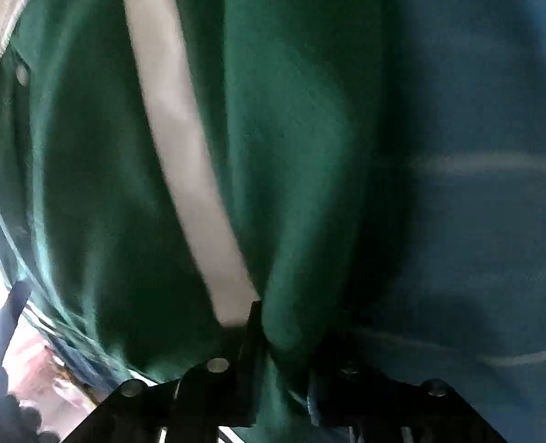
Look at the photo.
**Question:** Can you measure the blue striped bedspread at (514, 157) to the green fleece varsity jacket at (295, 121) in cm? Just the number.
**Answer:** 5.7

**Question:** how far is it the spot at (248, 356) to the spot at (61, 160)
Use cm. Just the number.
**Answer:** 12.1

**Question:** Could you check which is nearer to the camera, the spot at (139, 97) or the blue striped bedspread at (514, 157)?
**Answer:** blue striped bedspread at (514, 157)

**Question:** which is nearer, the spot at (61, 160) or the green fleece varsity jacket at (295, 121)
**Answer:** green fleece varsity jacket at (295, 121)

